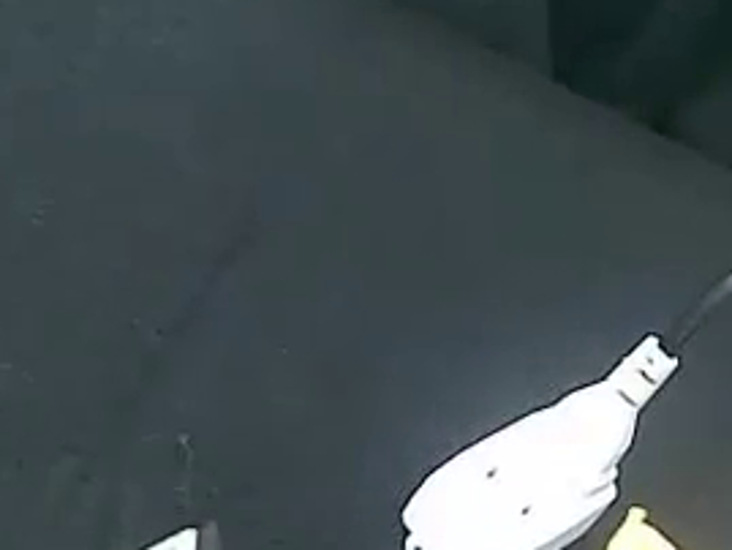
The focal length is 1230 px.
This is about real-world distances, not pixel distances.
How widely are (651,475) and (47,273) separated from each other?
0.169 m

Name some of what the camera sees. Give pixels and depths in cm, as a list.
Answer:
- long socket (523,494): 28.8 cm

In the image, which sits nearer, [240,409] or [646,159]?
[240,409]

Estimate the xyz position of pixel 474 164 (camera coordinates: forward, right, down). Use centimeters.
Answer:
(40.5, 3.5, -3.5)

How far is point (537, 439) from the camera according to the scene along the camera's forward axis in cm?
29.3

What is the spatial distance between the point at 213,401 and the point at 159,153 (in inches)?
3.45

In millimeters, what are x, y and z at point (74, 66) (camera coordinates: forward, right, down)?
(365, -86, -62)

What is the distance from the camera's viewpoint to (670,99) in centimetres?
52.8

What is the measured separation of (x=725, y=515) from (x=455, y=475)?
0.092 metres

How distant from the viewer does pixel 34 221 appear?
317 mm

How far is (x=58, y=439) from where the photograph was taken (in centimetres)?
27.4

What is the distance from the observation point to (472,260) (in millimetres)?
371

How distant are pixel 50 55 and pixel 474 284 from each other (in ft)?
0.465

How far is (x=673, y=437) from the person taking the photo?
351 mm

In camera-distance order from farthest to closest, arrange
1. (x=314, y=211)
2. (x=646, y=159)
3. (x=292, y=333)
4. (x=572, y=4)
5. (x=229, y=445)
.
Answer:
(x=572, y=4)
(x=646, y=159)
(x=314, y=211)
(x=292, y=333)
(x=229, y=445)

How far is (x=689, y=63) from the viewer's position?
1.698 feet

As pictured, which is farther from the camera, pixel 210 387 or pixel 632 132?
pixel 632 132

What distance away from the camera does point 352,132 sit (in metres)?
0.393
